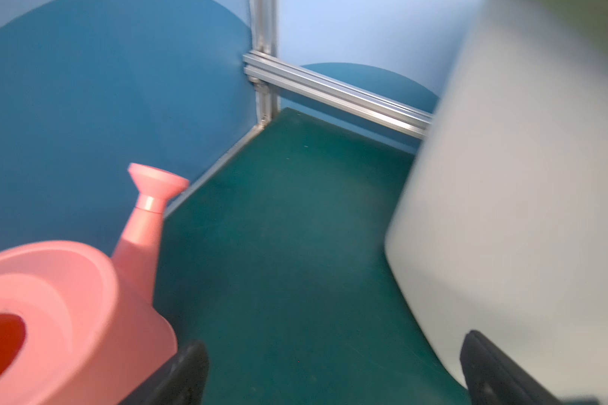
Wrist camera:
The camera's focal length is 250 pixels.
how far from the pink watering can are the gripper tips right now
(a) 24.1cm
(b) 13.7cm
(b)

